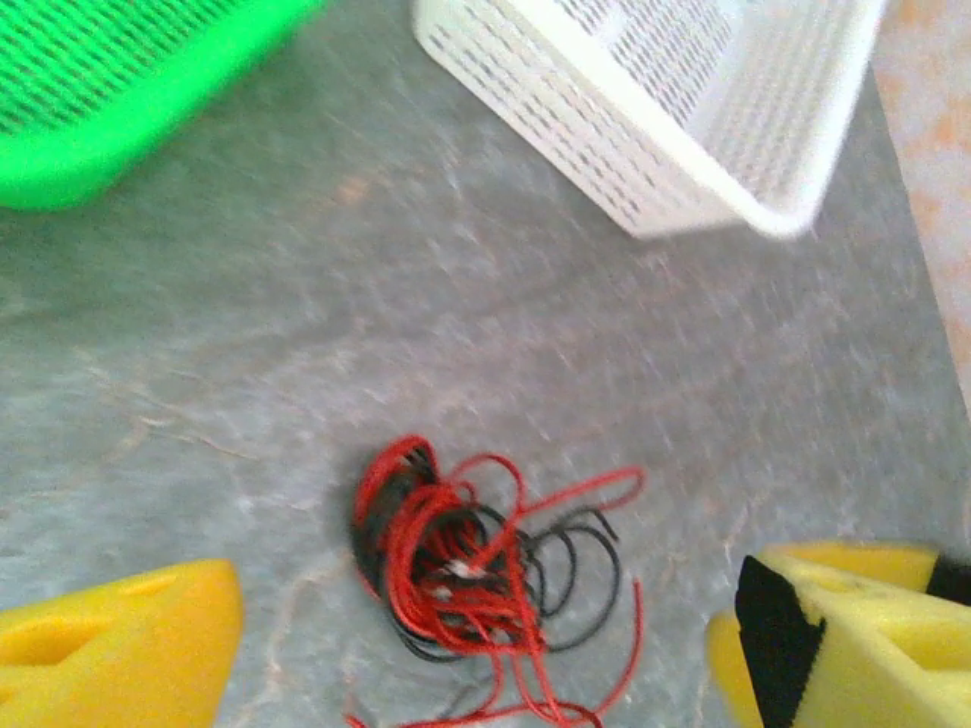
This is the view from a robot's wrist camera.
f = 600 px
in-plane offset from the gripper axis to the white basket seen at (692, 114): 6.0 inches right, then 1.9 inches up
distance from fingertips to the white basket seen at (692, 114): 17.5 inches
